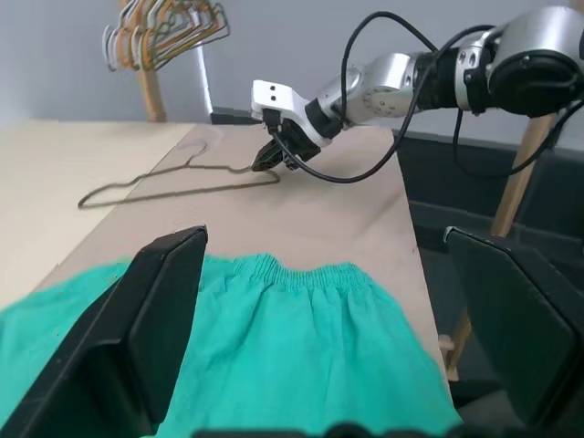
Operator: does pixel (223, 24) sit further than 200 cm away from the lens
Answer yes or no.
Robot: No
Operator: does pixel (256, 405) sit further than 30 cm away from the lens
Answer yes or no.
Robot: No
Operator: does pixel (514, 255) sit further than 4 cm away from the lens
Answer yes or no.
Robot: Yes
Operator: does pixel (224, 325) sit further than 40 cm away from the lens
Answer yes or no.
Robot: No
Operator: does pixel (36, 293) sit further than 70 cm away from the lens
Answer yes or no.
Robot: No
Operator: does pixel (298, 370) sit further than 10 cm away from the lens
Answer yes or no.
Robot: Yes
